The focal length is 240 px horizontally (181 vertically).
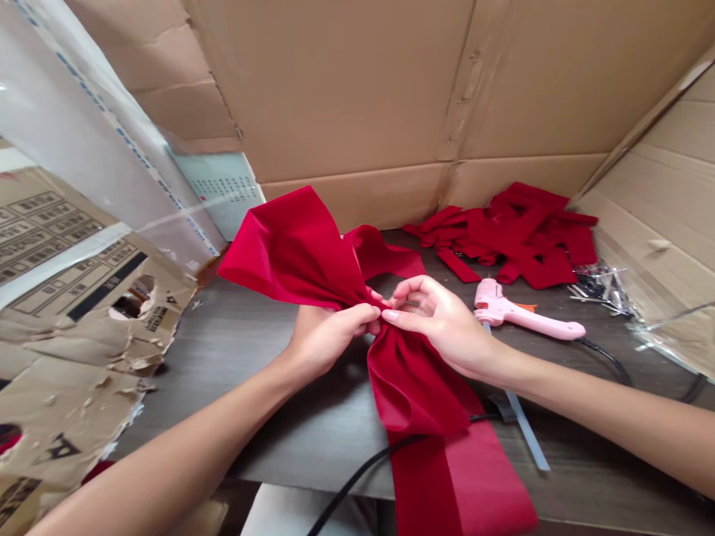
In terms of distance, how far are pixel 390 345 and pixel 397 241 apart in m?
0.358

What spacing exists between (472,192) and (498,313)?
1.146 feet

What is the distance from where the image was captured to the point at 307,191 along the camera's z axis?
189 mm

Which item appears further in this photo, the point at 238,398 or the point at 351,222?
the point at 351,222

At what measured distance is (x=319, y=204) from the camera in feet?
0.629

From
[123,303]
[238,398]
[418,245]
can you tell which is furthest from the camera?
[418,245]

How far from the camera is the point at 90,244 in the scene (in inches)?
9.83

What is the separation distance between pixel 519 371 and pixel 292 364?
17.4 centimetres

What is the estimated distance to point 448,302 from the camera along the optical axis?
0.743ft

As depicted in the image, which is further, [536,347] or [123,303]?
[123,303]

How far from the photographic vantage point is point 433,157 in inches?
17.29

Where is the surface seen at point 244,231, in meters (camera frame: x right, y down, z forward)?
(-0.082, -0.035, 0.167)

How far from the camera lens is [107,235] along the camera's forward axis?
27.2 centimetres

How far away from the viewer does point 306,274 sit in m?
0.210

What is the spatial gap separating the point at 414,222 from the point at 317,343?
45.9 cm

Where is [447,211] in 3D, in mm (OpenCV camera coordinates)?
(179, -151, 510)

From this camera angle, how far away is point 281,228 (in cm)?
19.6

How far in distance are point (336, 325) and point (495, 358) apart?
12.5cm

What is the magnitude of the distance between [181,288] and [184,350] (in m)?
0.134

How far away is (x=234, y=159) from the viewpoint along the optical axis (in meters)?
0.391

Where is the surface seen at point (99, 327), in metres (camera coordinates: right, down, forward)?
(-0.278, 0.085, 0.233)

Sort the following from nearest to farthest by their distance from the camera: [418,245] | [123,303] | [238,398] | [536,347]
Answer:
[238,398] < [536,347] < [123,303] < [418,245]

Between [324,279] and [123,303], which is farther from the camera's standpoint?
[123,303]
